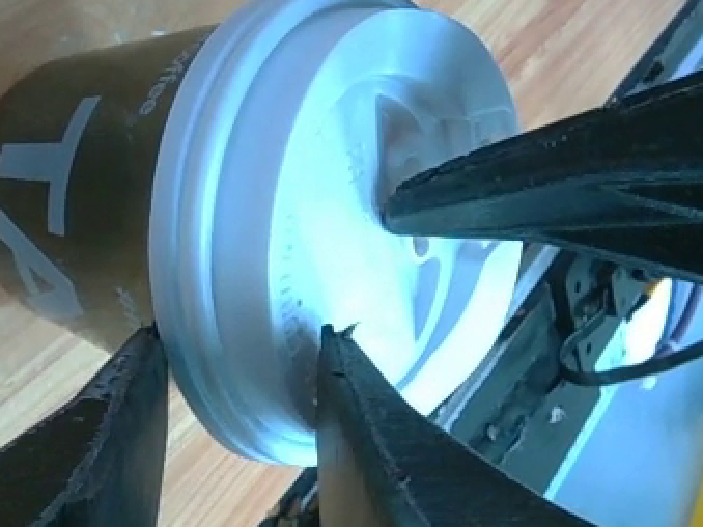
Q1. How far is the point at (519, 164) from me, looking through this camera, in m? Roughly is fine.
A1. It's about 0.14 metres away.

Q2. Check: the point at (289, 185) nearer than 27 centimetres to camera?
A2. Yep.

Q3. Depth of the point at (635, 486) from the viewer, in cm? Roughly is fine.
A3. Maybe 59 centimetres.

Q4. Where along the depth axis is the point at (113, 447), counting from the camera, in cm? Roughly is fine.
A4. It's about 9 centimetres away.

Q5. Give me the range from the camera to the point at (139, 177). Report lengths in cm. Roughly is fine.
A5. Approximately 16 centimetres.

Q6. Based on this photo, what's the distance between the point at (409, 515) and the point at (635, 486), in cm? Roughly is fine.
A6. About 55 centimetres apart.

